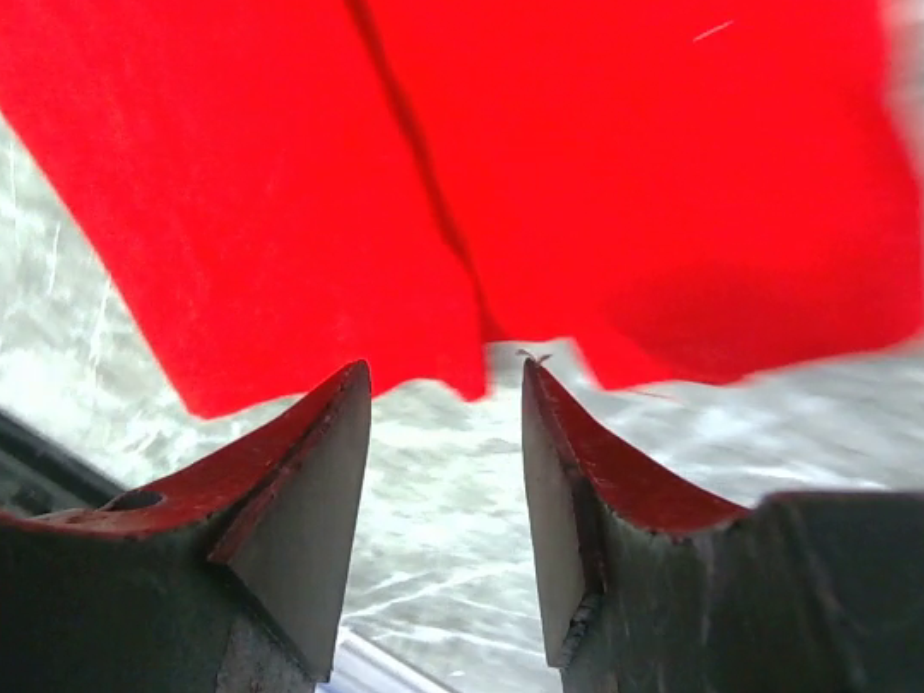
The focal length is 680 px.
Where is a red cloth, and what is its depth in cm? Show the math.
Position in the image: (390, 127)
Edge pixels: (33, 152), (906, 152)
Size in pixels = 906 - 33 = 873 px
Real size ≈ 25.5 cm
Depth = focal length × real size / size in pixels = 680 × 25.5 / 873 = 19.9 cm
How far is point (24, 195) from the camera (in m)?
0.240
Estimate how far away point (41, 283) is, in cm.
26.4
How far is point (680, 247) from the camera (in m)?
0.178
